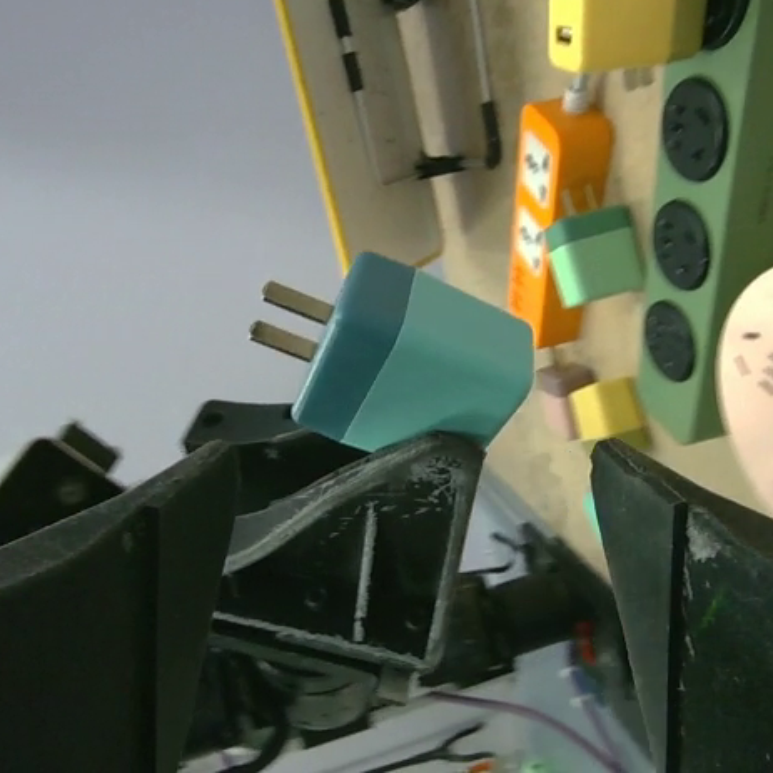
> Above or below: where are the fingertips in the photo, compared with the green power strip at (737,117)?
below
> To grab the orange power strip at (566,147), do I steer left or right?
right
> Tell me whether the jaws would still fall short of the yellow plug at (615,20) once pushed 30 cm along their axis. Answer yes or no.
no
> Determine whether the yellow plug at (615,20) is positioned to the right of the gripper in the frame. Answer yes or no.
yes
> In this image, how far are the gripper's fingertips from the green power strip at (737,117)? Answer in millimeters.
160 mm
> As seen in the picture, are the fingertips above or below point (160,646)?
above
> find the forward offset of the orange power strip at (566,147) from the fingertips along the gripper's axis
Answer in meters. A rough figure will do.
0.22 m
